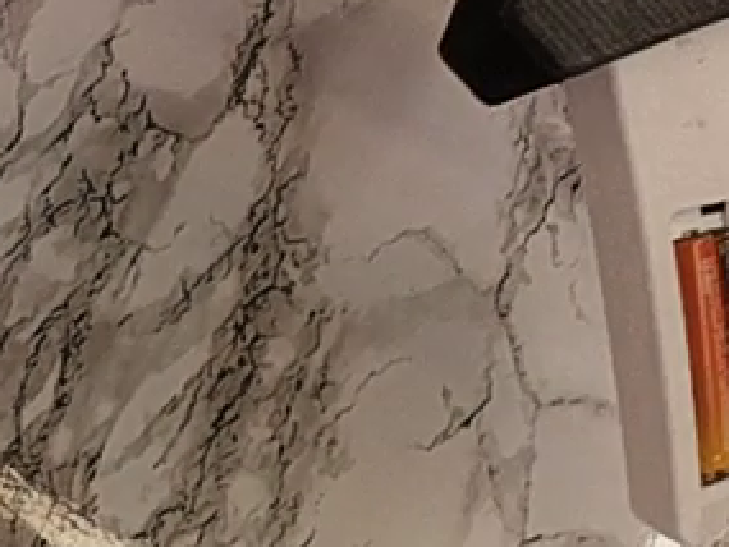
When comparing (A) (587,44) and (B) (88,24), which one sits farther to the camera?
(B) (88,24)

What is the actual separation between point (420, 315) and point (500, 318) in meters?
0.03

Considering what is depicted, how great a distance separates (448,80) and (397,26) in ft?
0.10

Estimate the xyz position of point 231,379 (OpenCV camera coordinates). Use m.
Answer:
(-0.037, 0.030, 0.240)

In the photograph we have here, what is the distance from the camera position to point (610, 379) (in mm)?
259

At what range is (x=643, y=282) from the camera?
0.14m

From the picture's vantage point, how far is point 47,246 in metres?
0.25

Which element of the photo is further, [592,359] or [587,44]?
[592,359]

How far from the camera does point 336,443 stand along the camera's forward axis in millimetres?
236

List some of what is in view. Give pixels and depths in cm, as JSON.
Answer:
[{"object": "remote control", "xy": [681, 238], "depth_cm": 14.5}]

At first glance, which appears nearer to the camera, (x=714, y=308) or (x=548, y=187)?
(x=714, y=308)

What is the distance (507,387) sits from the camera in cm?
25.2

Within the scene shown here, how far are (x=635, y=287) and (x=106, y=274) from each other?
0.16 m

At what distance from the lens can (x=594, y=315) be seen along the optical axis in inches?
10.54

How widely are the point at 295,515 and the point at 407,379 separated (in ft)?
0.17

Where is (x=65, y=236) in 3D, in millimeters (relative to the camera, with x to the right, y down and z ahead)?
(-90, -12, 251)

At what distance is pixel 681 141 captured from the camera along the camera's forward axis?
0.14m

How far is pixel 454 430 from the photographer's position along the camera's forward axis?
0.24 m
